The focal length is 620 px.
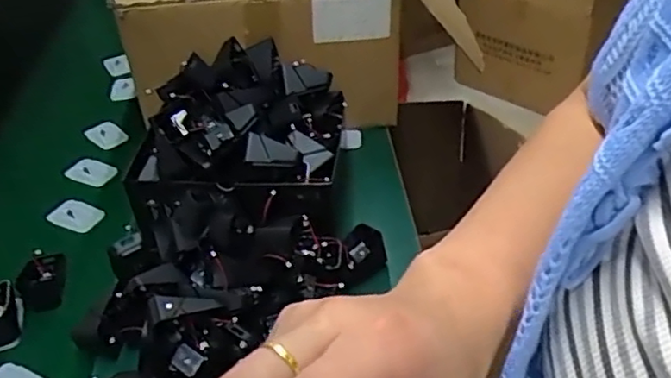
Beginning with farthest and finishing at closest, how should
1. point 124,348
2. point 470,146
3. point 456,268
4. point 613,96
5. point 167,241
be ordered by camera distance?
point 470,146, point 167,241, point 124,348, point 613,96, point 456,268

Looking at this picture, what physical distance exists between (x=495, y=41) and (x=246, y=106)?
66.94 inches

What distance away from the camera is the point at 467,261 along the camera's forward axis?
26.4 centimetres

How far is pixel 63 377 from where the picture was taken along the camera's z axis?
0.608 metres

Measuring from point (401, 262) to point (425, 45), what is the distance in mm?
1948

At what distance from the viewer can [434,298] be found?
235mm

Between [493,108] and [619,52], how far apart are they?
2.502 metres

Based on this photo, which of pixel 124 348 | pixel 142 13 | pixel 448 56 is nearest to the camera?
pixel 124 348

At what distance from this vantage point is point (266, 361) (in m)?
0.188

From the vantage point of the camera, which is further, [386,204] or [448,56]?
[448,56]

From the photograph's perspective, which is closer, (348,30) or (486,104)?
(348,30)

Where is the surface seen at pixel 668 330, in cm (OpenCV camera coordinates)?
(9.8, 4.1, 18.1)

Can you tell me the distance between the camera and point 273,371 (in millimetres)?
186

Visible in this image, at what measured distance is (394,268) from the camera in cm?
81.7

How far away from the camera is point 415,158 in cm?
129.0

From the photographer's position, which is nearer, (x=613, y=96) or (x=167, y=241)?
(x=613, y=96)

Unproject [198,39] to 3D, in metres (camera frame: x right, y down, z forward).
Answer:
(-0.181, -0.198, 0.816)

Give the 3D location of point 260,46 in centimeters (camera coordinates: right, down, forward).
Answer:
(-9.4, -17.9, 77.6)

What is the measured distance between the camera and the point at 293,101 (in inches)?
28.91

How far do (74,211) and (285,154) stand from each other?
0.318m

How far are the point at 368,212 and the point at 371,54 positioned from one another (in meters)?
0.229

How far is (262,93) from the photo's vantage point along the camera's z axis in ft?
2.383

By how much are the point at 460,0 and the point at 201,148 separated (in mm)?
1675
